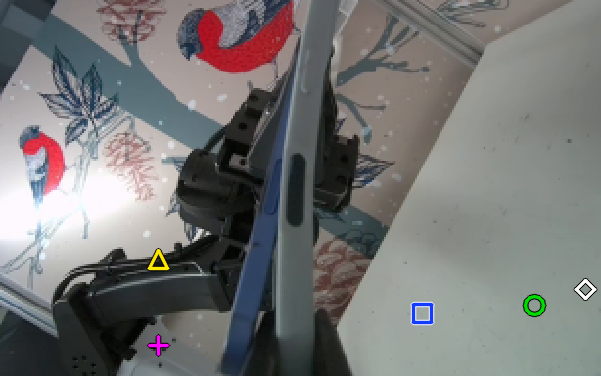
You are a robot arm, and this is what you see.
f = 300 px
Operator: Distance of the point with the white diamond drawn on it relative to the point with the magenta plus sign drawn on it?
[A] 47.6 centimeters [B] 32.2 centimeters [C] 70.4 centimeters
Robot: A
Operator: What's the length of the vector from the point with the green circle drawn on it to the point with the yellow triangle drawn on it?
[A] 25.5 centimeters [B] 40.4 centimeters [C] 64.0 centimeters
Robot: B
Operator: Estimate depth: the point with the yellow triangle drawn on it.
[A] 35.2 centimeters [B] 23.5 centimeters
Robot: A
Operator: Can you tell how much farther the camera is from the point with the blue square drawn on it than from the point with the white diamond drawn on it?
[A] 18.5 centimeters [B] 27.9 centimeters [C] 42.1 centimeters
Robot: A
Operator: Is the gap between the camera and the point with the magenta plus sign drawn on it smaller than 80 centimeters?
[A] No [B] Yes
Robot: B
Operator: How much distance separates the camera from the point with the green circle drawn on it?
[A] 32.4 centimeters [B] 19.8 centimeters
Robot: A
